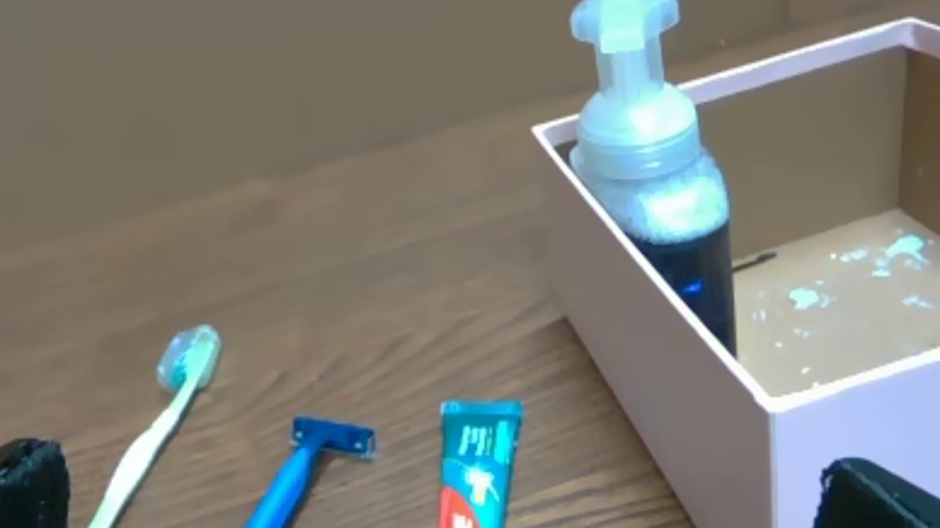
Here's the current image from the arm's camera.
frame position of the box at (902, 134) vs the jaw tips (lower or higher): Higher
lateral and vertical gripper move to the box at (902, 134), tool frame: Right by 0.227 m, down by 0.064 m
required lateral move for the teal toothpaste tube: Right
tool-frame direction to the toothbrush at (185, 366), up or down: Down
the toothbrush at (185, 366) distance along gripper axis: 0.261 m
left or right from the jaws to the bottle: Right
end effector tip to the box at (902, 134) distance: 0.375 m
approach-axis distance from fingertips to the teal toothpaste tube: 0.187 m
